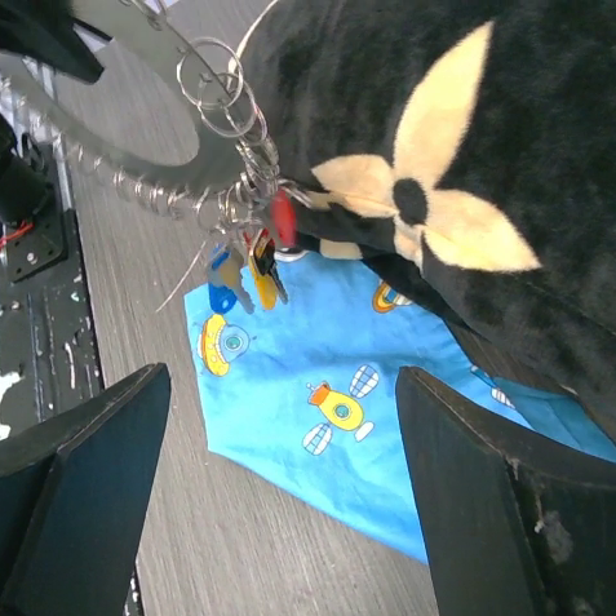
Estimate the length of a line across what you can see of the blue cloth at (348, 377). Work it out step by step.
Real size: about 15.9 cm
Edges: (274, 482), (403, 300)
Apparent size = sqrt((403 - 274)^2 + (482 - 300)^2) = 223 px
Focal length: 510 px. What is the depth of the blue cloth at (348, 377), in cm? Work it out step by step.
Depth = focal length * real size / apparent size = 510 * 15.9 / 223 = 36.4 cm
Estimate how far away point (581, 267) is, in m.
0.206
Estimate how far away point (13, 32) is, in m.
0.190
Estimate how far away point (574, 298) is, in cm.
21.4
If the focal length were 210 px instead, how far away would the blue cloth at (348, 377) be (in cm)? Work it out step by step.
Depth = focal length * real size / apparent size = 210 * 15.9 / 223 = 15.0 cm
